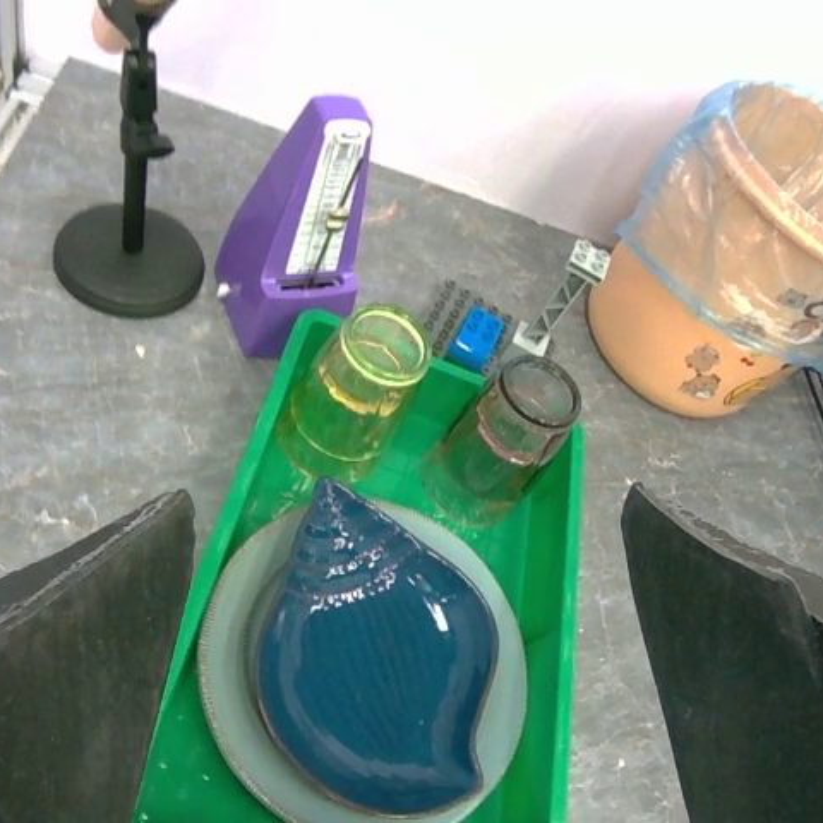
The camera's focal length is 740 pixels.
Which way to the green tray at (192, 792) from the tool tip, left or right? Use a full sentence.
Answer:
From the hand's current position, the green tray is to the left.
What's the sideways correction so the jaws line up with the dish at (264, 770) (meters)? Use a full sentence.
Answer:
Laterally, the dish at (264, 770) lies away from the gripper tips by 0.085 m to the left.
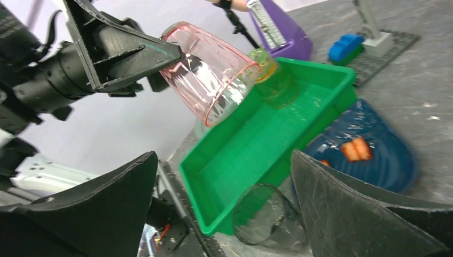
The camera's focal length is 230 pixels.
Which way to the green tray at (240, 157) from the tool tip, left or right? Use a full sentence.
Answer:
From the hand's current position, the green tray is to the right.
